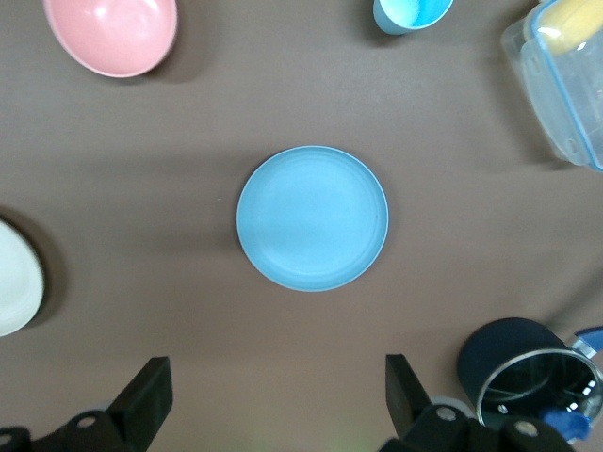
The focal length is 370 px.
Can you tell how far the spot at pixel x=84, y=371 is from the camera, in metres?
Approx. 0.57m.

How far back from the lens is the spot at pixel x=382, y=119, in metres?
Approx. 0.46m.

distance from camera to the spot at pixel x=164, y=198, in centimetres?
Approx. 49cm.

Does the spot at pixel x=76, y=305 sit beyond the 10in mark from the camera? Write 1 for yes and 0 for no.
1

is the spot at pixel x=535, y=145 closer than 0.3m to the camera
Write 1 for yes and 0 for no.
0

